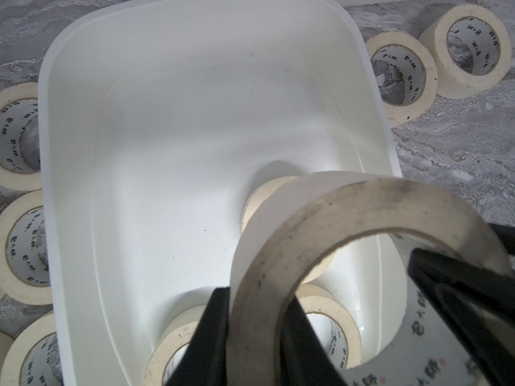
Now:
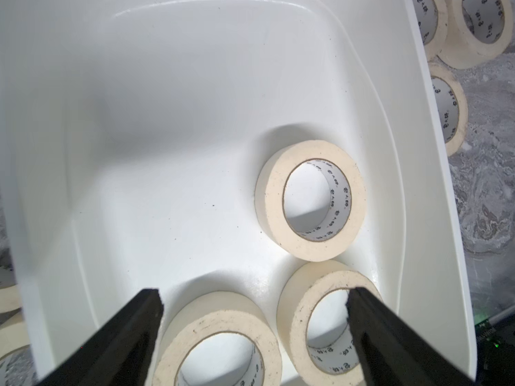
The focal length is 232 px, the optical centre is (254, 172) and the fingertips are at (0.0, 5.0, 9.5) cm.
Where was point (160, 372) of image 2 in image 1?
[151, 366]
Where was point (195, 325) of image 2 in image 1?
[180, 330]
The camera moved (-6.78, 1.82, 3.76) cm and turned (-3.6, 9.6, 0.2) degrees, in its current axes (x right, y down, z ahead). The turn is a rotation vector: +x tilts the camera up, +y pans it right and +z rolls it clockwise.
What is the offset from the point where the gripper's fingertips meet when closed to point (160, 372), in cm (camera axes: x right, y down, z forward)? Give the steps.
Match in image 1: (151, 366)
Lens distortion: small
Without the rotation = (151, 366) rotated by (3.6, -9.6, -0.2) degrees = (108, 359)
Disparity in x = 108 - 160 = -52 px
Pixels from centre = 108 - 254 = -146 px
Depth = (focal length * move right - pixels from centre * move ahead) / disparity = (232 * (-6.78) - (-146) * 3.76) / (-52) = (-1572.96 - (-548.96)) / (-52) = -1024 / (-52) = 19.7 cm
Right of the camera ≈ -8.0 cm
Down from the camera ≈ 15.9 cm
From the fingertips = (right, down, depth) - fingertips = (-8.0, 15.9, 19.7) - (0.0, 5.0, 9.5) = (-8.0, 10.9, 10.2) cm
Would closing now pinch that exact spot? no
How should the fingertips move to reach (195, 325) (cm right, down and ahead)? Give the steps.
Match in image 1: (180, 330)
Lens distortion: small
Without the rotation = (180, 330) rotated by (3.6, -9.6, -0.2) degrees = (139, 320)
Disparity in x = 139 - 195 = -56 px
Pixels from centre = 139 - 254 = -115 px
Depth = (focal length * move right - pixels from centre * move ahead) / disparity = (232 * (-6.78) - (-115) * 3.76) / (-56) = (-1572.96 - (-432.4)) / (-56) = -1140.56 / (-56) = 20.4 cm
Right of the camera ≈ -5.2 cm
Down from the camera ≈ 12.6 cm
From the fingertips = (right, down, depth) - fingertips = (-5.2, 12.6, 20.4) - (0.0, 5.0, 9.5) = (-5.2, 7.6, 10.9) cm
Would closing now pinch that exact spot? no
